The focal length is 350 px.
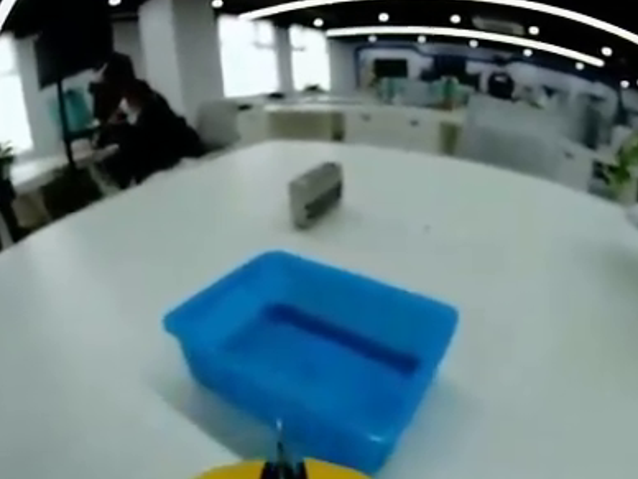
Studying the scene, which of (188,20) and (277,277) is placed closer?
(277,277)

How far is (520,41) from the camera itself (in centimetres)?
352.9

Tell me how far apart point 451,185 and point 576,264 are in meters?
0.33

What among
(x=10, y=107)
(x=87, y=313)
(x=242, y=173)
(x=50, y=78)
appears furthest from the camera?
(x=10, y=107)

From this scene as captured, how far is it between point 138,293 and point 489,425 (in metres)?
0.36

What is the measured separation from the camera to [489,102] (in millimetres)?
1311

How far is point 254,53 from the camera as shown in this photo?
4636 mm

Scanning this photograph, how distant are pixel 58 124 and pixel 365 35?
4.95 m

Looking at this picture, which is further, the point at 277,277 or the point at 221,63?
the point at 221,63

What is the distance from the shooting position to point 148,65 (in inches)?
126.18

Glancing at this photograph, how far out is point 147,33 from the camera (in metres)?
3.02

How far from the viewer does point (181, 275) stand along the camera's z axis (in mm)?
376

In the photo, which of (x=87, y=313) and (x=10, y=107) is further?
(x=10, y=107)

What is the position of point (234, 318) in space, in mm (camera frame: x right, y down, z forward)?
(-68, 64, 272)

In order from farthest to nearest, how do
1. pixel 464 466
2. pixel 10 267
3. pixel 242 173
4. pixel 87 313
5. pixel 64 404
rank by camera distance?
pixel 242 173 → pixel 10 267 → pixel 87 313 → pixel 64 404 → pixel 464 466

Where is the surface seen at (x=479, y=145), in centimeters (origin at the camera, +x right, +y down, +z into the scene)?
(68.5, -41.4, 134.8)

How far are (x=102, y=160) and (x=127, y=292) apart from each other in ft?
6.59

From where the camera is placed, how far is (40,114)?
285.8cm

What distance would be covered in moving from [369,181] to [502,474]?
1.920 feet

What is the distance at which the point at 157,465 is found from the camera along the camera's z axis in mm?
167

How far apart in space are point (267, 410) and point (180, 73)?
3.74 metres

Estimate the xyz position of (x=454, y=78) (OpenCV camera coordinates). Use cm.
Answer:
(190.2, -226.7, 423.2)

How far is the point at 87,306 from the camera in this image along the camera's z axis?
320 millimetres
